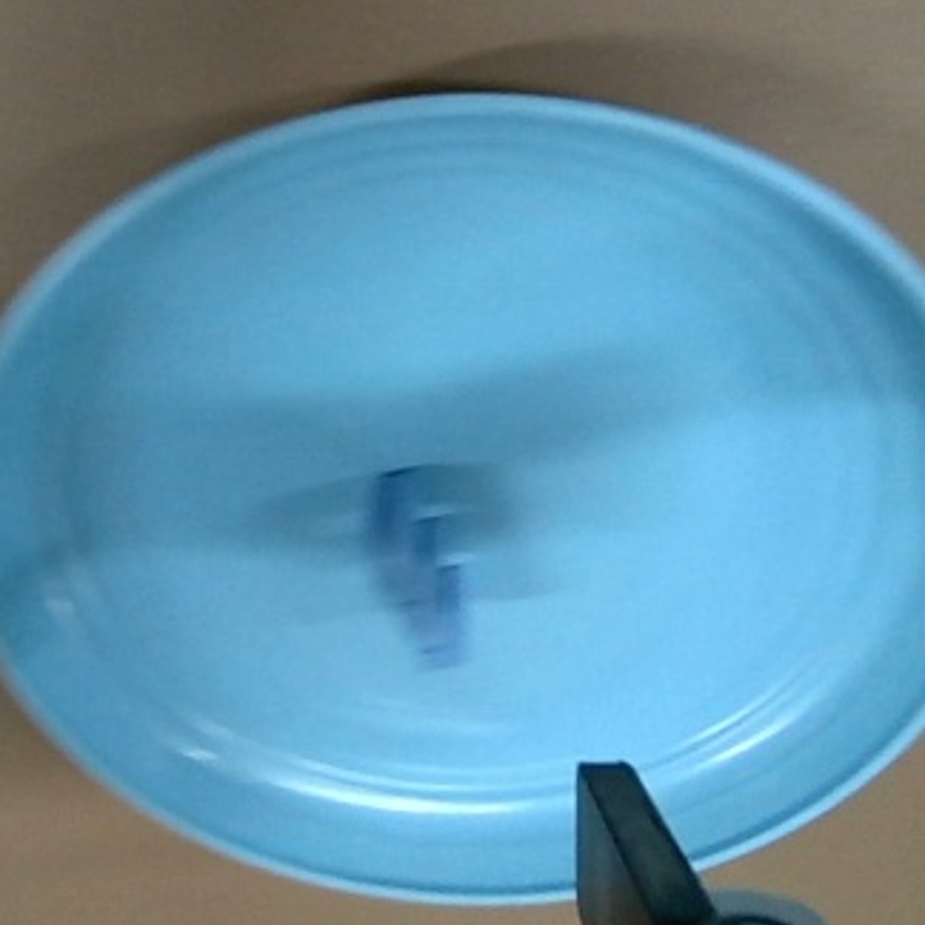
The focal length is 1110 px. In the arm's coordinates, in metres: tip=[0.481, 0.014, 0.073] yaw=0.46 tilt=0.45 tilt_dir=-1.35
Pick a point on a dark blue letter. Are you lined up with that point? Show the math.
Dark blue letter: at (421, 552)
Spot straight below the gripper: (309, 485)
Error right in the picture ≈ 0.023 m
Error up in the picture ≈ -0.015 m
Picture right, in the arm's axes = (cos(yaw), sin(yaw)) = (cos(0.46), sin(0.46)) = (0.896, 0.444)
Picture up, in the arm's axes = (-sin(yaw), cos(yaw)) = (-0.444, 0.896)
Move = error right · picture right + error up · picture up = 0.023 · (0.896, 0.444) + (-0.015) · (-0.444, 0.896) = (0.027, -0.003) m
Goal = tip + move = (0.481, 0.014) + (0.027, -0.003) = (0.508, 0.011) m
Length of the move = √(0.027² + (-0.003)²) = 0.027 m
Lined up (within 0.02 m)? 0.027 ≥ 0.02, so no
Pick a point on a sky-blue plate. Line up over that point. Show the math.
Sky-blue plate: at (780, 635)
Spot straight below the gripper: (309, 485)
Error right in the picture ≈ 0.099 m
Error up in the picture ≈ -0.031 m
Picture right, in the arm's axes = (cos(yaw), sin(yaw)) = (cos(0.46), sin(0.46)) = (0.896, 0.444)
Picture up, in the arm's axes = (-sin(yaw), cos(yaw)) = (-0.444, 0.896)
Move = error right · picture right + error up · picture up = 0.099 · (0.896, 0.444) + (-0.031) · (-0.444, 0.896) = (0.102, 0.016) m
Goal = tip + move = (0.481, 0.014) + (0.102, 0.016) = (0.583, 0.030) m
Length of the move = √(0.102² + 0.016²) = 0.103 m
Already lined up (within 0.02 m)? 0.103 ≥ 0.02, so no
